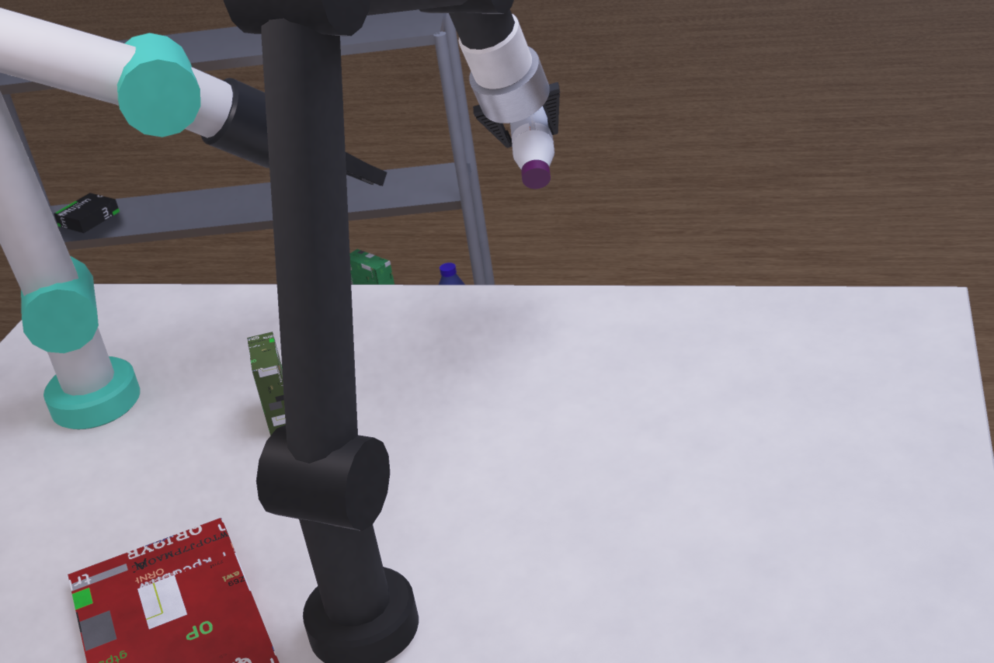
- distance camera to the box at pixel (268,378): 135 centimetres.
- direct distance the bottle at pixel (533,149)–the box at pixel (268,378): 37 centimetres.
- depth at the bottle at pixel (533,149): 133 centimetres.
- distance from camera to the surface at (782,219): 331 centimetres.
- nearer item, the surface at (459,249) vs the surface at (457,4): The surface at (457,4).
